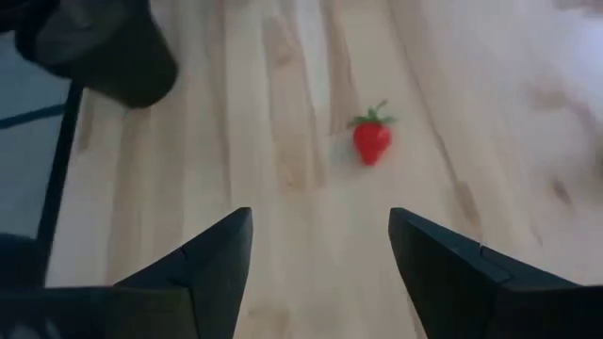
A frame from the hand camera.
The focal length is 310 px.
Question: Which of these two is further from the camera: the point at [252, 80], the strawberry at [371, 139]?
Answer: the point at [252, 80]

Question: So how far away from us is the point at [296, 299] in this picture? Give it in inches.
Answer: 9 inches

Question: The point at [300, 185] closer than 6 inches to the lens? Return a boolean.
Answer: false

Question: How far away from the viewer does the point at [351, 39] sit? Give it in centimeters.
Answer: 32 centimeters

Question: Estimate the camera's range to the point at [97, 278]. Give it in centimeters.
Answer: 28 centimeters

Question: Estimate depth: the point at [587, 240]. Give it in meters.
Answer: 0.21 meters

